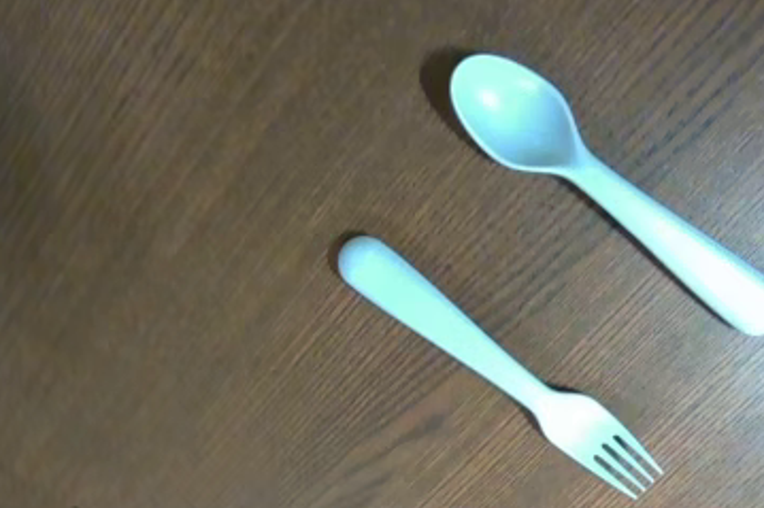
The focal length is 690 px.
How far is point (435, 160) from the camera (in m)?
0.273
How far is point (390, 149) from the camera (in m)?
0.274
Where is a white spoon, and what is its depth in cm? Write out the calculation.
Pixel: (511, 107)
Opposite edges: (461, 66), (760, 334)
Apparent span = sqrt((760 - 461)**2 + (334 - 66)**2) = 402 px
Actual span ~ 15.7 cm
Distance from the camera = focal length * actual span / apparent span = 690 * 15.7 / 402 = 26.9 cm
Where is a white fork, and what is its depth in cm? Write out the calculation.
Pixel: (577, 421)
Opposite edges: (343, 249), (653, 481)
Apparent span = sqrt((653 - 343)**2 + (481 - 249)**2) = 387 px
Actual span ~ 16.7 cm
Distance from the camera = focal length * actual span / apparent span = 690 * 16.7 / 387 = 29.8 cm
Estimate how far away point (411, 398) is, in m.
0.301
